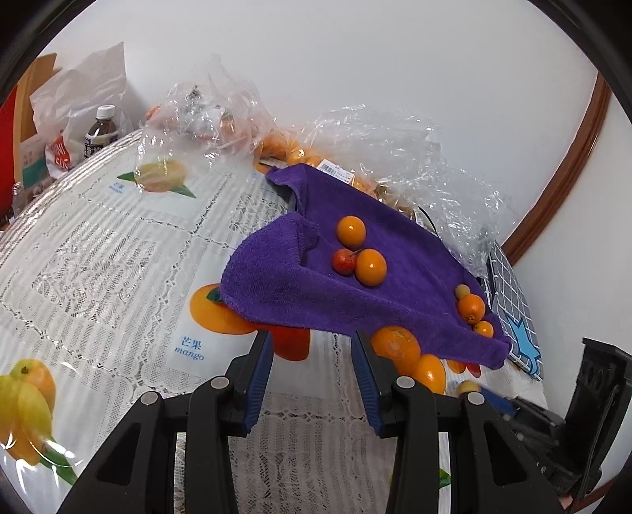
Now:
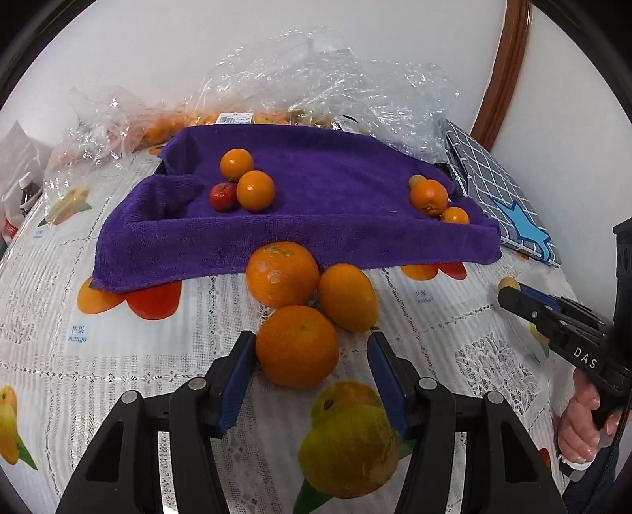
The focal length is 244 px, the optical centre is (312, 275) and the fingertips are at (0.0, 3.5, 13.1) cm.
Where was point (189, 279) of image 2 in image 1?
[316, 331]
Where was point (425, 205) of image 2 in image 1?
[468, 315]
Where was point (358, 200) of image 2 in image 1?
[425, 296]
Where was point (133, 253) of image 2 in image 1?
[280, 290]
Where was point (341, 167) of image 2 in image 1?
[414, 259]
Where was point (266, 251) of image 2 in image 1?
[395, 333]
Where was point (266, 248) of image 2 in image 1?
[394, 330]
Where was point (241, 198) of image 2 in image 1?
[361, 271]
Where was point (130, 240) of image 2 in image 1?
[287, 281]
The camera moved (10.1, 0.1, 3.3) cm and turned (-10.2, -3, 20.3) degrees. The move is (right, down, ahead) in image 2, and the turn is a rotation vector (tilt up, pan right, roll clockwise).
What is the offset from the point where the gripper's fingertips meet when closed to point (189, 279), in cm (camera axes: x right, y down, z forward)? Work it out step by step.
Same point in image 1: (316, 331)
Lens distortion: too large to triangulate
Depth by eye ≈ 14.5 cm
Right of the camera ≈ -8.0 cm
Down from the camera ≈ 0.3 cm
Offset = (right, down, depth) - fingertips = (-8.0, 0.3, 14.5) - (0.0, 3.5, 13.1) = (-8.0, -3.2, 1.4) cm
If I closed now, would that point be between the fingertips? no
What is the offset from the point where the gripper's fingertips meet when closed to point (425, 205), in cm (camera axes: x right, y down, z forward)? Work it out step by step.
Same point in image 1: (468, 315)
Lens distortion: too large to triangulate
Depth by eye ≈ 22.9 cm
Right of the camera ≈ 11.9 cm
Down from the camera ≈ -7.4 cm
Offset = (right, down, depth) - fingertips = (11.9, -7.4, 22.9) - (0.0, 3.5, 13.1) = (11.9, -10.9, 9.8) cm
If I closed now, would that point be between the fingertips? no
